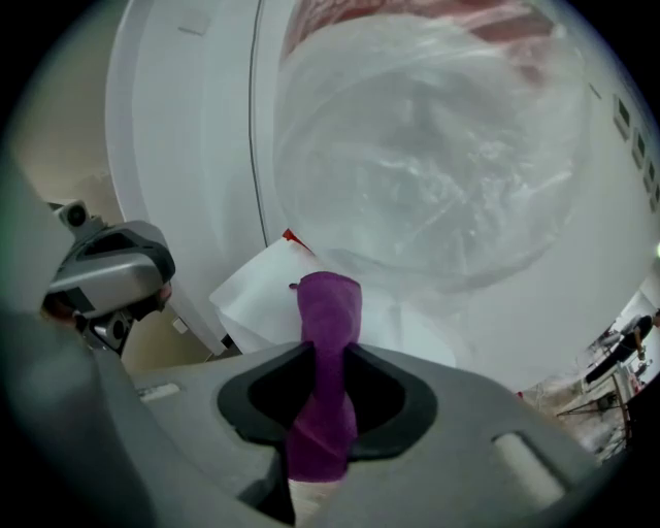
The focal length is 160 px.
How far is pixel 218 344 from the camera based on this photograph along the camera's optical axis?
27.95 inches

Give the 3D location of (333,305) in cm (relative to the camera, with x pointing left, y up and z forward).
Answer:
(-0.2, -3.0, 11.1)

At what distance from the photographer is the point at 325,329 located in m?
0.103

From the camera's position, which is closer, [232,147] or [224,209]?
[232,147]

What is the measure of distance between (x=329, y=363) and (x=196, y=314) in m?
0.768

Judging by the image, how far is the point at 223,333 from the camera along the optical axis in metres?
0.702

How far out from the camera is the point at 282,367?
6.7cm

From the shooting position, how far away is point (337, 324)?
10.5 cm

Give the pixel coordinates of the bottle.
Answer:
(432, 154)

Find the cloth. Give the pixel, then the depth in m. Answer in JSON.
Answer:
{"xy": [331, 315], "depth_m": 0.108}

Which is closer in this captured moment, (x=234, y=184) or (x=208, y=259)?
(x=234, y=184)

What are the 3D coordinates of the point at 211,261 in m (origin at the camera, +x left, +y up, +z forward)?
(0.467, 0.010, 0.526)

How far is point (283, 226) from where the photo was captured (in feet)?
1.334

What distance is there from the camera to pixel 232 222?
0.462 m

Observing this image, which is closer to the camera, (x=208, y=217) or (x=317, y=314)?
(x=317, y=314)

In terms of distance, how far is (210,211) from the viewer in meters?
0.449

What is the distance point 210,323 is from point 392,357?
85.9 cm

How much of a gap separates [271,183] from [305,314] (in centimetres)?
37.1

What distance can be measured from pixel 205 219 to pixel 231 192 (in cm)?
15.3
